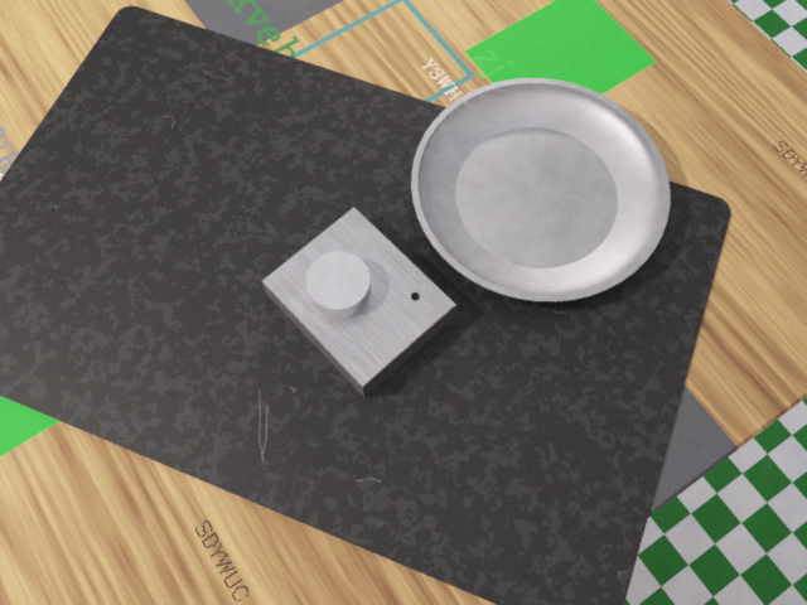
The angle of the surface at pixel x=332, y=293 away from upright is 90°.
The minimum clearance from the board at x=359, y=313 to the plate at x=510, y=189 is 0.015 m.
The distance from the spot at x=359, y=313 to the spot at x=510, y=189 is 0.119 m.
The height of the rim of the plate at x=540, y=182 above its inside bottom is 0.014 m.
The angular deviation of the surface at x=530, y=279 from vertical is 69°.
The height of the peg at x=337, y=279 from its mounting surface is 0.011 m.
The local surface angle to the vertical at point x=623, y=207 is 73°.
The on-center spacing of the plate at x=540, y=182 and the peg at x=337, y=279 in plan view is 0.128 m.
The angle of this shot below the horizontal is 67°.
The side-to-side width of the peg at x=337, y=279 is 0.033 m.
